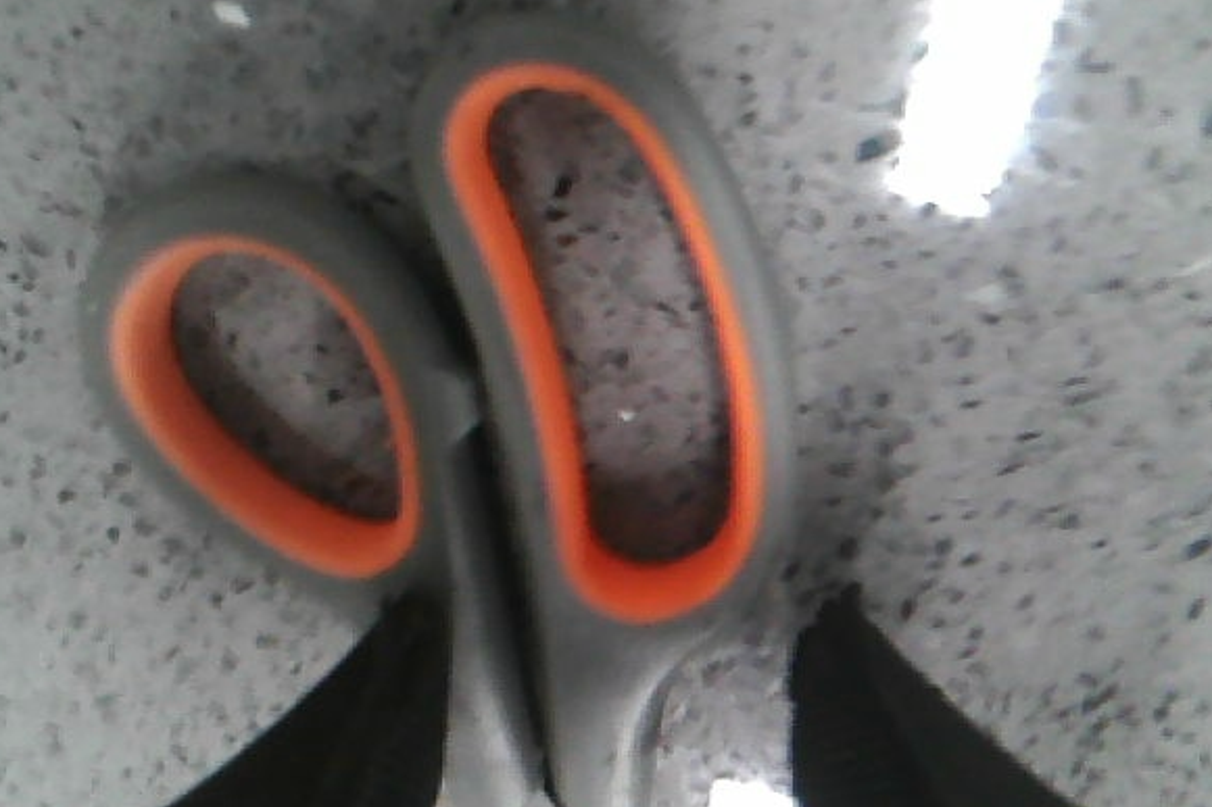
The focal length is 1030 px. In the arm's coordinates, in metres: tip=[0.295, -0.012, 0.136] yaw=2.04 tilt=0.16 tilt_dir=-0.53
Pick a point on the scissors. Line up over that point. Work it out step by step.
Scissors: pixel (585, 451)
Spot straight below the gripper: (627, 644)
Gap right in the picture ≈ -0.007 m
Gap up in the picture ≈ 0.019 m
Picture right, in the arm's axes = (cos(yaw), sin(yaw)) = (cos(2.04), sin(2.04)) = (-0.452, 0.892)
Picture up, in the arm's axes = (-sin(yaw), cos(yaw)) = (-0.892, -0.452)
Move = gap right * picture right + gap up * picture up = -0.007 * (-0.452, 0.892) + 0.019 * (-0.892, -0.452) = (-0.014, -0.015) m
Target = tip + move = (0.295, -0.012) + (-0.014, -0.015) = (0.281, -0.027) m
Length of the move = sqrt((-0.014)^2 + (-0.015)^2) = 0.021 m
Lined up before moving (within 0.02 m)? 0.021 >= 0.02, so no
